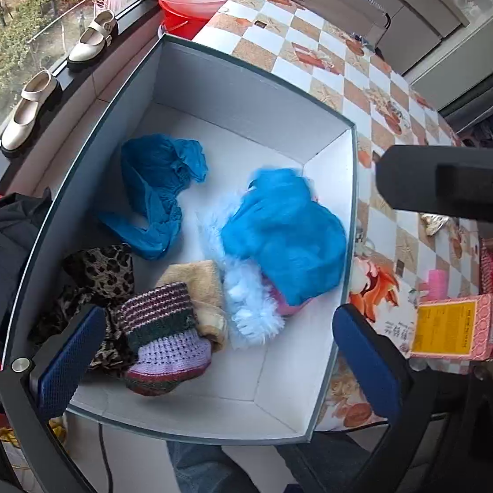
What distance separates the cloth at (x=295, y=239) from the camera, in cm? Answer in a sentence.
From the lens, the cloth at (x=295, y=239) is about 18 centimetres away.
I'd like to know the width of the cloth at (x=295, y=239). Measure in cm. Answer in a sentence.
From the image, the width of the cloth at (x=295, y=239) is estimated at 6 centimetres.
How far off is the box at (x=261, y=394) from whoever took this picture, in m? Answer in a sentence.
The z-distance from the camera to the box at (x=261, y=394) is 0.22 metres.
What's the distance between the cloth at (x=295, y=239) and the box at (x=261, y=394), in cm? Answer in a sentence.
Measured in 3D, the distance from the cloth at (x=295, y=239) to the box at (x=261, y=394) is 16 centimetres.
